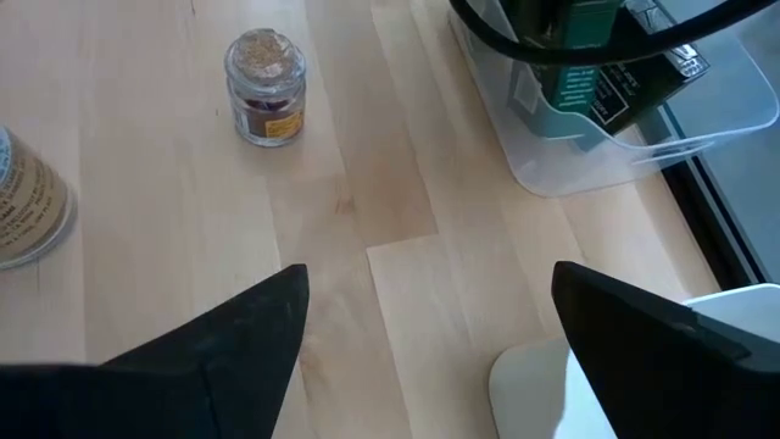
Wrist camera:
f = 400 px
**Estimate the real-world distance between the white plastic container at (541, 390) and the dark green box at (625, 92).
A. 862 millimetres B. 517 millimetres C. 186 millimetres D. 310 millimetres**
C.

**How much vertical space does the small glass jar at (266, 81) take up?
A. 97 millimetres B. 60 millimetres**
B.

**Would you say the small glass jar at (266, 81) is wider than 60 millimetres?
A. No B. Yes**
A.

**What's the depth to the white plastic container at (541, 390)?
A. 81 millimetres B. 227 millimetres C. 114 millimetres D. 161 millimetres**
D.

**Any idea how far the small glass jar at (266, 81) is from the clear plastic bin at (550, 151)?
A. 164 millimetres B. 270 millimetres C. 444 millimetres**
A.

